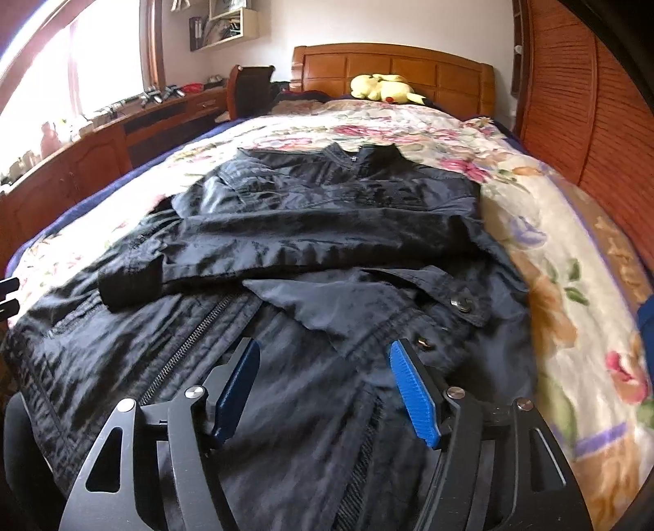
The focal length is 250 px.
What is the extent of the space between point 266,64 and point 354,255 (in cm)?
204.4

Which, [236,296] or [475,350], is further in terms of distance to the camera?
[236,296]

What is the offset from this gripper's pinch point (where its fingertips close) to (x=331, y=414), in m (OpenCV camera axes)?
(0.003, 0.039, 0.001)

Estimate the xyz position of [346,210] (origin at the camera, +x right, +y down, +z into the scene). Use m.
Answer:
(0.022, -0.063, 0.237)

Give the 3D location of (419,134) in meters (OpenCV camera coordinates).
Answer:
(0.338, -0.506, 0.770)

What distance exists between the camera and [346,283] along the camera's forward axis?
17.7 centimetres

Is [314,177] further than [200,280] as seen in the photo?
Yes

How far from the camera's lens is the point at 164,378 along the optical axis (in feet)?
0.46

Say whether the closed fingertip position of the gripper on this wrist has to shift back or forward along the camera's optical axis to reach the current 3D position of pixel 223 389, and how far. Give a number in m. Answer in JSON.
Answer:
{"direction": "back", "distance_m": 0.050}

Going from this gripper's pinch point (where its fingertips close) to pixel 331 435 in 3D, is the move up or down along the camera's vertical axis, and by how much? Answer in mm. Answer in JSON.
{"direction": "down", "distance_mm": 47}

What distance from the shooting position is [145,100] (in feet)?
3.29

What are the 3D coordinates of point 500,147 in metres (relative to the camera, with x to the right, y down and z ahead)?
(0.637, -0.470, 0.675)

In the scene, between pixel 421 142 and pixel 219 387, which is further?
pixel 421 142

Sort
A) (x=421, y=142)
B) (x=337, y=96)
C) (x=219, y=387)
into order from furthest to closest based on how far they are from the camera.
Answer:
(x=337, y=96) → (x=421, y=142) → (x=219, y=387)

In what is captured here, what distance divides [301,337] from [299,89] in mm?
1854

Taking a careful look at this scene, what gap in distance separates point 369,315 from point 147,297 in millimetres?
189

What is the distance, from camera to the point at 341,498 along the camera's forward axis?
9.1cm

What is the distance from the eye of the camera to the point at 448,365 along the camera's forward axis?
5.00 inches

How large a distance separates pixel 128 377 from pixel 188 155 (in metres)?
0.75

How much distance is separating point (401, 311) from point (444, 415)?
0.09m

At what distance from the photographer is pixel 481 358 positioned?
14.9cm

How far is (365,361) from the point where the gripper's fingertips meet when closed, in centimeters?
2.6

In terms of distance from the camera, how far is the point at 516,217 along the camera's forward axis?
1.096 feet

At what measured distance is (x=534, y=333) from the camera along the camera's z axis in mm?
172

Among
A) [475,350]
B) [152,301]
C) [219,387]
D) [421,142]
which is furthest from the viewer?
[421,142]

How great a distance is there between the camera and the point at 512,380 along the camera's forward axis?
0.431 feet

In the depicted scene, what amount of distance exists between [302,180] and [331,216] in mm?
178
